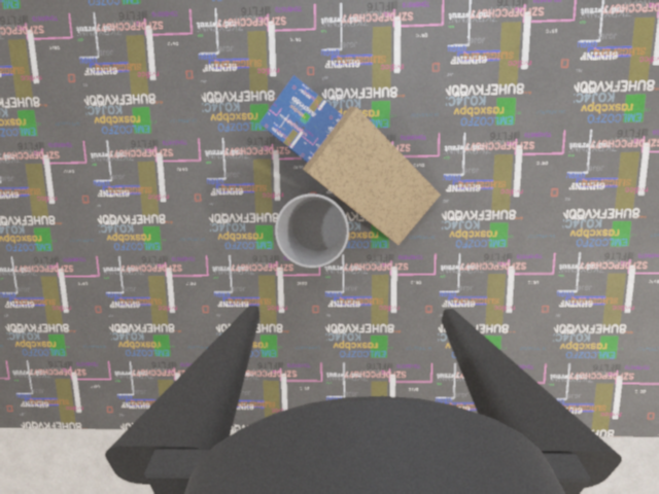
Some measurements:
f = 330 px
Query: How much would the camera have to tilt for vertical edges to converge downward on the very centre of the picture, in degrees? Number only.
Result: 8
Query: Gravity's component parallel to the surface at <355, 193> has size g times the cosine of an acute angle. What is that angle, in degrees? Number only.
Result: 62
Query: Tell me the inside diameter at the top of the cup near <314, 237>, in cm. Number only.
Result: 8.3
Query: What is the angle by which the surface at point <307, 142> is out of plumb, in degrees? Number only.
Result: 90
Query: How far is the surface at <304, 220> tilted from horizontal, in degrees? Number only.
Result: 0
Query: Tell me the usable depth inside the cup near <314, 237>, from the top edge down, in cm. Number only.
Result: 9.1
